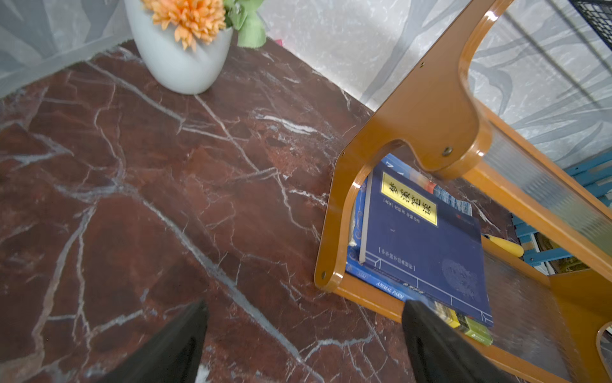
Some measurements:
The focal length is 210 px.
What left-right shift would put the TCP in line with the yellow label at <396, 190>? Right: 115mm
Looking at this frame, how far are the fingertips from the dark blue book at <421, 246>? 203mm
What is the depth gap between the gripper fingertips and the yellow label at <396, 190>, along the approach direction only? 178mm
